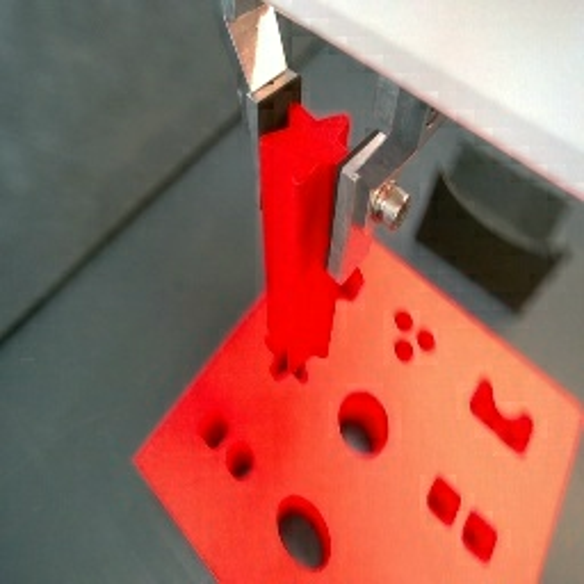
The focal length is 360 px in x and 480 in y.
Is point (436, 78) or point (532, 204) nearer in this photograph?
point (436, 78)

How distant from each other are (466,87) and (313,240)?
0.246 feet

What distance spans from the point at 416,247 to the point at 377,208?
0.959 ft

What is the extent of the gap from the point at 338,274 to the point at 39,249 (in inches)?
12.83

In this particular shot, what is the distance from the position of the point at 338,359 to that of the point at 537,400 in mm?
148

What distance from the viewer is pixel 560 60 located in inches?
2.43

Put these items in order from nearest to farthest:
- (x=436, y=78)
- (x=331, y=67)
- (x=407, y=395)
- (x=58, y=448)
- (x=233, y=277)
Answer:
1. (x=436, y=78)
2. (x=407, y=395)
3. (x=58, y=448)
4. (x=233, y=277)
5. (x=331, y=67)

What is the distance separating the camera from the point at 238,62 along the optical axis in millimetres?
123

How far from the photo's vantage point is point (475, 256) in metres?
0.348

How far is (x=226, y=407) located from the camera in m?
0.255

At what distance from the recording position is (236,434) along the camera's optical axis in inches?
9.71

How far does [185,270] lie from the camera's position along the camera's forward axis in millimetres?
364

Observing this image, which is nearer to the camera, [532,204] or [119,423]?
[119,423]

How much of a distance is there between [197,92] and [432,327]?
1.080ft

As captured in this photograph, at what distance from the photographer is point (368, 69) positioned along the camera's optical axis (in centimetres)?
52.5

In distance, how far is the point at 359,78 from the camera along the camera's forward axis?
513 millimetres

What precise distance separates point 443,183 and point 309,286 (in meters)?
0.240

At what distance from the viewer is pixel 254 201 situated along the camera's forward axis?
40.7cm

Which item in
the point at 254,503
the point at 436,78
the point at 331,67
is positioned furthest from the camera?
the point at 331,67

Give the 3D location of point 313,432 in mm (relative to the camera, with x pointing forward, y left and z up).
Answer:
(248, -20, -72)

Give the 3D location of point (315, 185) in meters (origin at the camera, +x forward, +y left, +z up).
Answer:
(0.123, -0.011, 0.028)

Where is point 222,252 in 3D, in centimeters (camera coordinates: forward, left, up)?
(37.5, 6.6, 3.3)

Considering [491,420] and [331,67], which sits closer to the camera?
[491,420]
